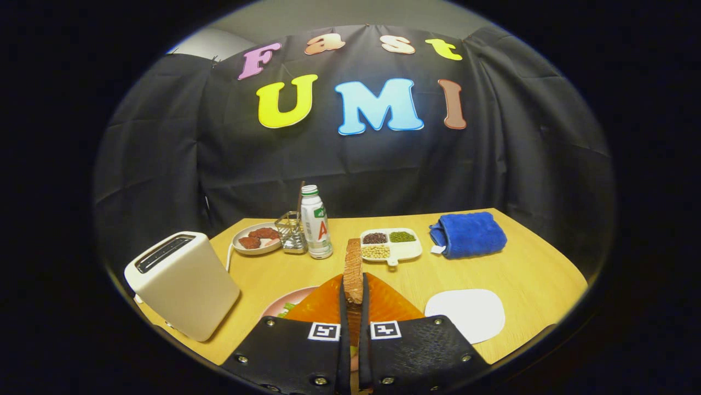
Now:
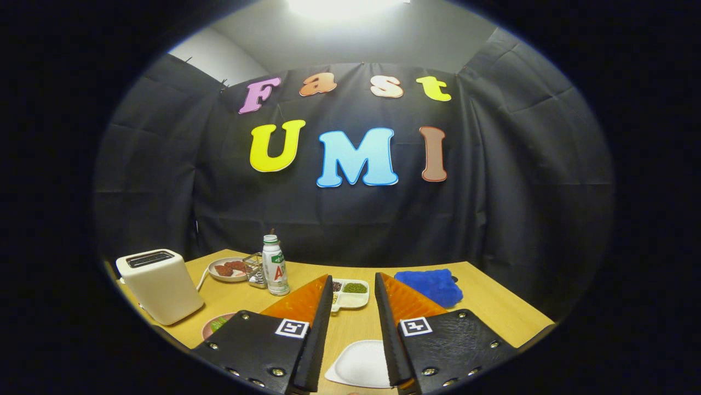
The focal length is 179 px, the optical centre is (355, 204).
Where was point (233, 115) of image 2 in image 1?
[232, 82]
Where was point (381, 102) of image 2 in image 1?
[395, 57]
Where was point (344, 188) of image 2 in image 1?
[368, 135]
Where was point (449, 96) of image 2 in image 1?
[460, 57]
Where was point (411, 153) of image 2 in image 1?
[431, 102]
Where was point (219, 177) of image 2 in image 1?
[225, 144]
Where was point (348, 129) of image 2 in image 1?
[364, 80]
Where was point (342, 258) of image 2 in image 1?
[375, 207]
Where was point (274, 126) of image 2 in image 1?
[281, 83]
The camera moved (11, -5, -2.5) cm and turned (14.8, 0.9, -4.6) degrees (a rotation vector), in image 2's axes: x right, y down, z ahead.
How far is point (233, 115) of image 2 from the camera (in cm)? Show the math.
Same point in image 1: (232, 82)
Lens distortion: too large to triangulate
Depth ≈ 83.5 cm
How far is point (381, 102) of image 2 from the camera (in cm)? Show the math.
Same point in image 1: (395, 57)
Lens distortion: too large to triangulate
Depth ≈ 78.2 cm
